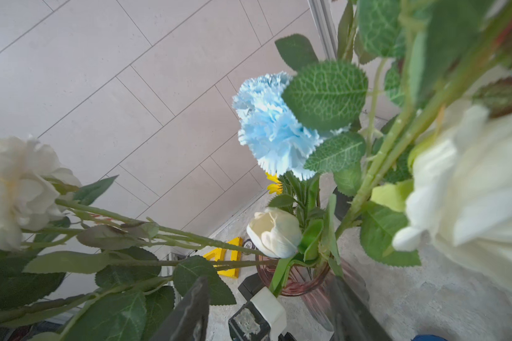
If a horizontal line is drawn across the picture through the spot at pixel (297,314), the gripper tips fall above it.
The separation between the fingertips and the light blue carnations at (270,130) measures 2.9 in.
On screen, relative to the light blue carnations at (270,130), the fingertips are lower.
